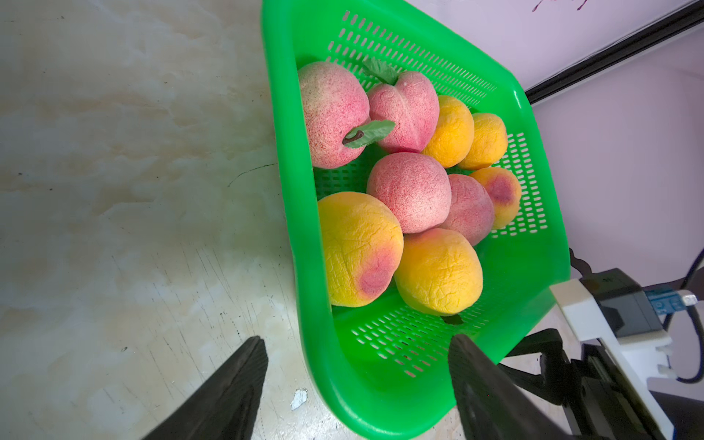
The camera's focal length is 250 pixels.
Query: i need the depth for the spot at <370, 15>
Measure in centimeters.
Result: 18.4
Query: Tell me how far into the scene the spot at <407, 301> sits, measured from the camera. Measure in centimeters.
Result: 21.3
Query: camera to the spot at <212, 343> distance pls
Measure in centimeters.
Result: 15.9
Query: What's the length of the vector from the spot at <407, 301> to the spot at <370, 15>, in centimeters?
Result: 21.5
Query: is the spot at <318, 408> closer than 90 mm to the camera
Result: No
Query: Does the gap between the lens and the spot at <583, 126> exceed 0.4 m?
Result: Yes
